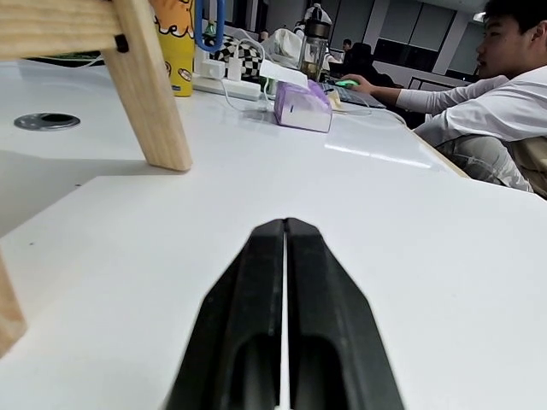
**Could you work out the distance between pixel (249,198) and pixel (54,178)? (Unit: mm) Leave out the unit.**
148

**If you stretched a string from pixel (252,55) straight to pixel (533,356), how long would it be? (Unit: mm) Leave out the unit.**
775

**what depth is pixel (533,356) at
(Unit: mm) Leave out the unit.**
138

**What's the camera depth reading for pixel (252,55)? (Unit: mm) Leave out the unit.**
689

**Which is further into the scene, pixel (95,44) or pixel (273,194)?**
pixel (273,194)

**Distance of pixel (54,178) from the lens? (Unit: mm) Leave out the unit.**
196

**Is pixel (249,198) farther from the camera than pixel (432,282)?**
Yes

